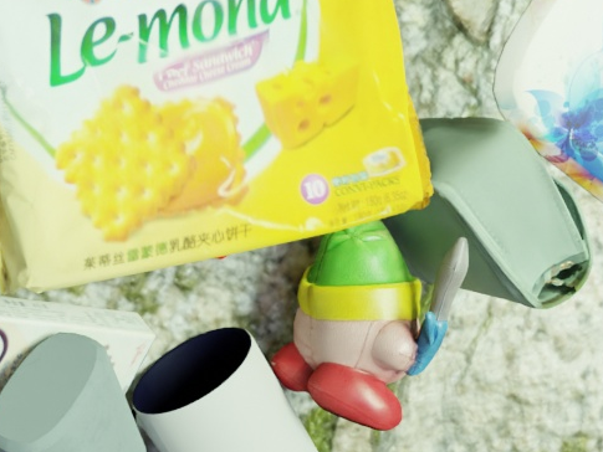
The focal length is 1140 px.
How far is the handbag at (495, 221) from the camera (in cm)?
66.5
